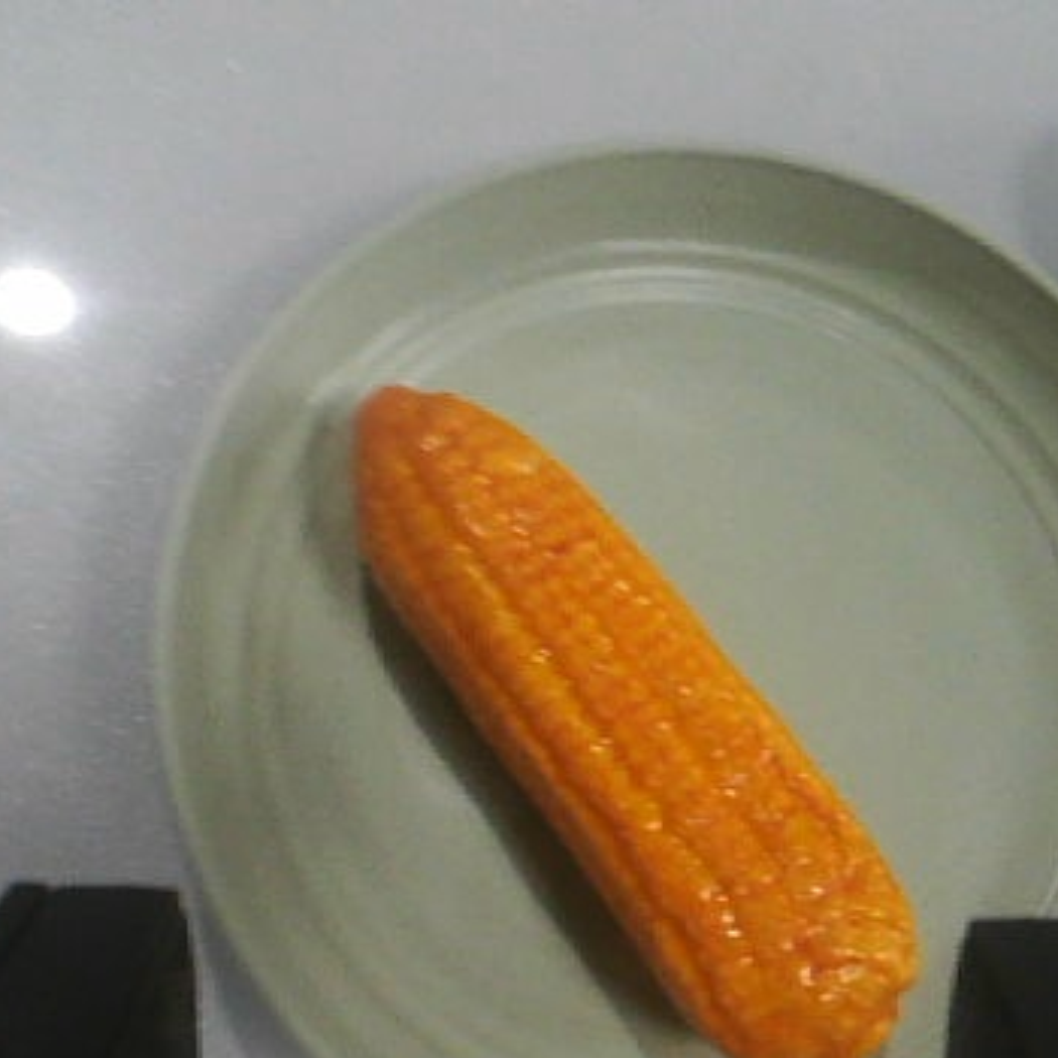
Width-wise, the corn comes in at 38 millimetres.
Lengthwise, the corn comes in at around 134 millimetres.
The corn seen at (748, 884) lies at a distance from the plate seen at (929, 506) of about 104 millimetres.
